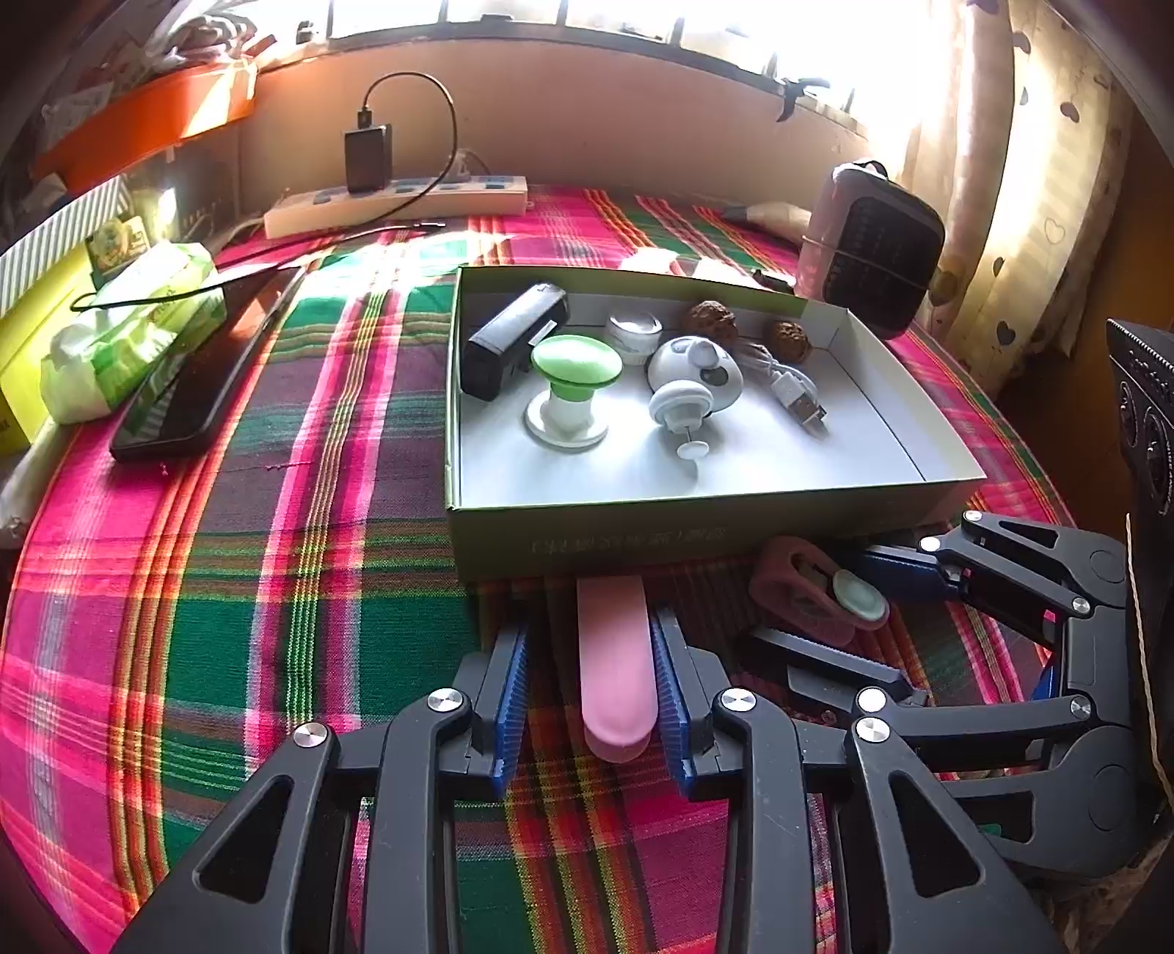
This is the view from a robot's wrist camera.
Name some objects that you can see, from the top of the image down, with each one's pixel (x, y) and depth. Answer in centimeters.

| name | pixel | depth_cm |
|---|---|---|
| black rectangular device | [367, 150] | 27.5 |
| white power strip | [334, 208] | 29.3 |
| black portable speaker | [872, 248] | 24.2 |
| brown walnut | [712, 320] | 20.8 |
| brown walnut | [786, 341] | 22.1 |
| black rectangular device | [502, 347] | 16.0 |
| white round gadget | [698, 359] | 18.5 |
| white USB cable | [794, 389] | 20.4 |
| white round gadget | [681, 406] | 16.8 |
| green and white stand | [563, 416] | 16.7 |
| shallow cardboard box | [886, 458] | 20.3 |

